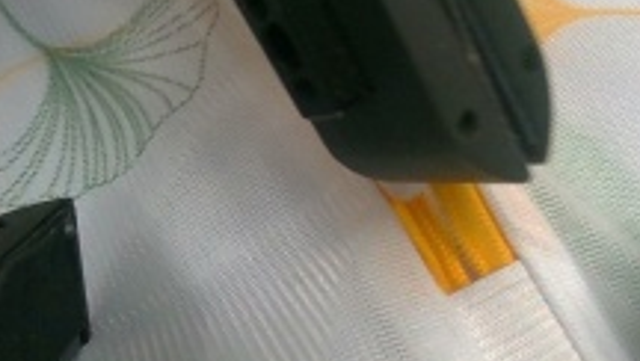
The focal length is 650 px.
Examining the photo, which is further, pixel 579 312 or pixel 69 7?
pixel 69 7

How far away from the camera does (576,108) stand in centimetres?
11.4

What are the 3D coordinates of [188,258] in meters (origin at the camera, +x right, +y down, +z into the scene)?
(-0.021, 0.013, 0.103)

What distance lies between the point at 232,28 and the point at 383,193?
4.4 cm

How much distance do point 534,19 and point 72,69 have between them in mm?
87

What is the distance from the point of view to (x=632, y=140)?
11.1 cm

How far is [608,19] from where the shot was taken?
122 mm

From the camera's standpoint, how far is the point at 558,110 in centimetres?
11.3

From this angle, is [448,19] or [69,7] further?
[69,7]

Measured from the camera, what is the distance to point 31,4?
126 millimetres

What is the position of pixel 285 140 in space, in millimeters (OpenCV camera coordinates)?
(-6, -7, 112)

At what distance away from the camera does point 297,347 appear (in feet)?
0.316

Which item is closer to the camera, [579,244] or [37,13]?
[579,244]

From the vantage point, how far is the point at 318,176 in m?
0.109

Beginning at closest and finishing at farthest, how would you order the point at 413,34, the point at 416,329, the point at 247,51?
1. the point at 413,34
2. the point at 416,329
3. the point at 247,51

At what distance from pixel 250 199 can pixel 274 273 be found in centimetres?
1.4

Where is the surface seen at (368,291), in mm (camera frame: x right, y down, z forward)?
(8, 17, 100)

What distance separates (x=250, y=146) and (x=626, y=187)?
64 mm

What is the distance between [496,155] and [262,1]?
0.031 m

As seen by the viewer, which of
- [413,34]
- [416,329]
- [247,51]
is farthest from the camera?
[247,51]

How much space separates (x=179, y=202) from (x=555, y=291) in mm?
62

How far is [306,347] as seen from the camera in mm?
96

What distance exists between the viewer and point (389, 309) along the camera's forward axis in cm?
9.9
